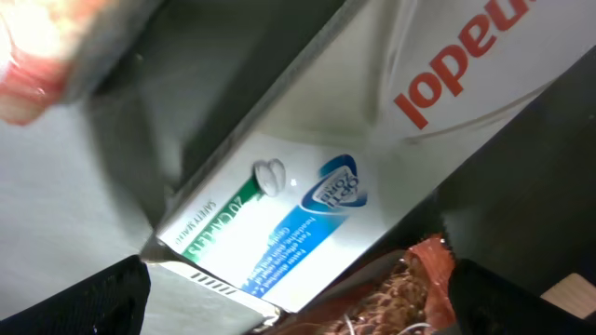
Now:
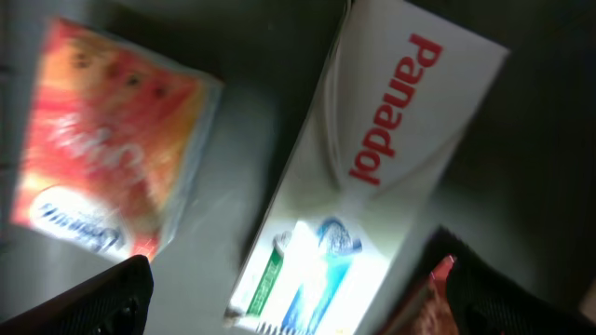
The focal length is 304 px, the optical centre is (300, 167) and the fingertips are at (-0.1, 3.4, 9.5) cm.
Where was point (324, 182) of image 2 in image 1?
[358, 104]
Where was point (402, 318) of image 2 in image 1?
[346, 284]
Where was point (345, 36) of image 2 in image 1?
out of view
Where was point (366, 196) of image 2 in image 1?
[401, 139]
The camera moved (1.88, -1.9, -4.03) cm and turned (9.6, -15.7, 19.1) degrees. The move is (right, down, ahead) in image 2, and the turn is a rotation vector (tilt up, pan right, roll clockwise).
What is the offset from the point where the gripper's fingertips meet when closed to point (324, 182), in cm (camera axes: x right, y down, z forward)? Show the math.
Match in image 1: (358, 104)
Lens distortion: small
Without the rotation = (358, 104) rotated by (-9.6, 15.7, -19.1) degrees = (429, 121)
Disparity in x = 429 - 324 = 105 px
Pixels from centre = 429 - 300 = 129 px
Depth = (focal length * move right - pixels from centre * move ahead) / disparity = (304 * 1.88 - 129 * (-4.03)) / 105 = (571.52 - (-519.87)) / 105 = 1091.39 / 105 = 10.4 cm
Right of the camera = (x - centre x) * depth / focal length = (324 - 300) * 10.4 / 304 = 0.8 cm
Down from the camera = (y - centre y) * depth / focal length = (182 - 167) * 10.4 / 304 = 0.5 cm
From the fingertips = (right, down, depth) - fingertips = (0.8, 0.5, 10.4) - (-0.1, 3.4, 9.5) = (0.9, -2.9, 0.9) cm
Between the fingers? no
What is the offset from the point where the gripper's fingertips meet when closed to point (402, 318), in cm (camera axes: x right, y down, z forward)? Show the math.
Match in image 1: (346, 284)
Lens distortion: small
Without the rotation = (346, 284) rotated by (-9.6, 15.7, -19.1) degrees = (498, 321)
Disparity in x = 498 - 402 = 96 px
Pixels from centre = 498 - 300 = 198 px
Depth = (focal length * move right - pixels from centre * move ahead) / disparity = (304 * 1.88 - 198 * (-4.03)) / 96 = (571.52 - (-797.94)) / 96 = 1369.46 / 96 = 14.3 cm
Right of the camera = (x - centre x) * depth / focal length = (402 - 300) * 14.3 / 304 = 4.8 cm
Down from the camera = (y - centre y) * depth / focal length = (318 - 167) * 14.3 / 304 = 7.1 cm
From the fingertips = (right, down, depth) - fingertips = (4.8, 7.1, 14.3) - (-0.1, 3.4, 9.5) = (4.9, 3.7, 4.8) cm
Between the fingers? no
